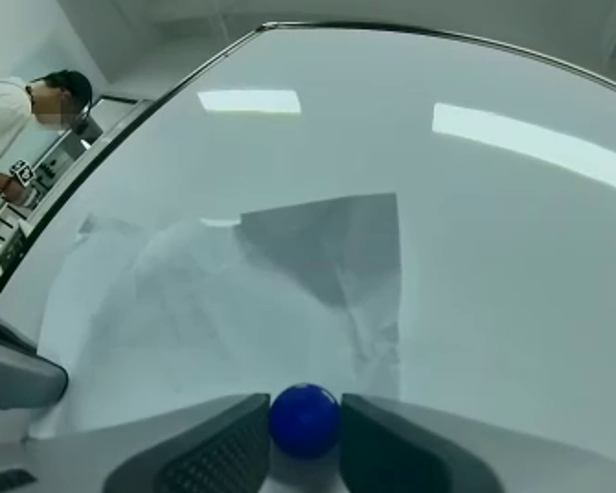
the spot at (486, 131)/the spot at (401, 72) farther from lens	spot at (401, 72)
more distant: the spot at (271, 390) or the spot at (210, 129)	spot at (210, 129)
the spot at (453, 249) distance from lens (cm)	12
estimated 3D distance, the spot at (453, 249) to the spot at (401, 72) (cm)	18
